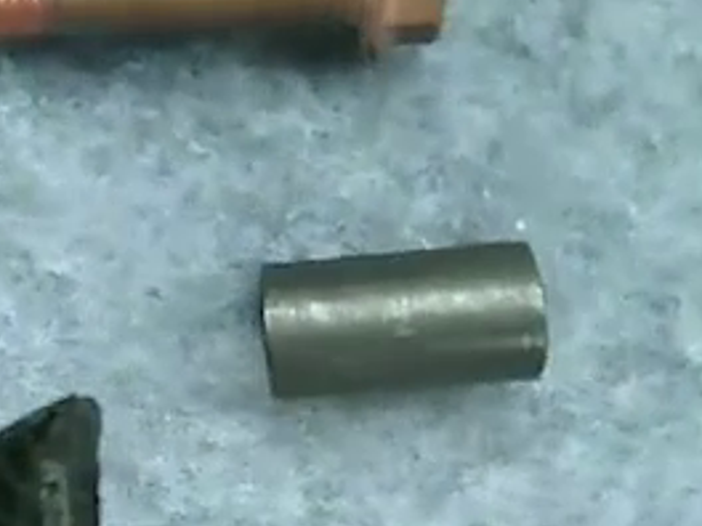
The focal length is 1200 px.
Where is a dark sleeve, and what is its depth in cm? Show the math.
Pixel: (408, 317)
Edge pixels: (261, 333), (547, 306)
Apparent span = sqrt((547 - 261)^2 + (333 - 306)^2) = 287 px
Actual span: about 3.4 cm
Distance from the camera = focal length * actual span / apparent span = 1200 * 3.4 / 287 = 14.2 cm
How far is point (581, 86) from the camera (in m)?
0.15
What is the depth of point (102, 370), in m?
0.16
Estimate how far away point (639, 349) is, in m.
0.16
